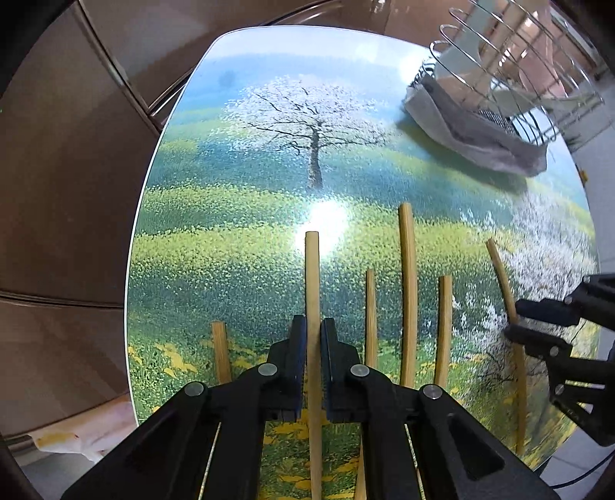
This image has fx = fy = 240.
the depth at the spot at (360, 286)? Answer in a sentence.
In this image, the depth of the spot at (360, 286) is roughly 134 mm.
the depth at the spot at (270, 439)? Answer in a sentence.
In this image, the depth of the spot at (270, 439) is roughly 115 mm.
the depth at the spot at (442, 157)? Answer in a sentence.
In this image, the depth of the spot at (442, 157) is roughly 154 mm.
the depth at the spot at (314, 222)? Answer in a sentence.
In this image, the depth of the spot at (314, 222) is roughly 139 mm.
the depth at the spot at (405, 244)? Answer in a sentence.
In this image, the depth of the spot at (405, 244) is roughly 137 mm.
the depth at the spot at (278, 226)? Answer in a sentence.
In this image, the depth of the spot at (278, 226) is roughly 137 mm.
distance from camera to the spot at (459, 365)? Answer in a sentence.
The camera sees the spot at (459, 365) at a depth of 128 mm.
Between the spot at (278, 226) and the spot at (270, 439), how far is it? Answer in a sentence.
A straight line from the spot at (270, 439) to the spot at (278, 226) would be 132 mm long.
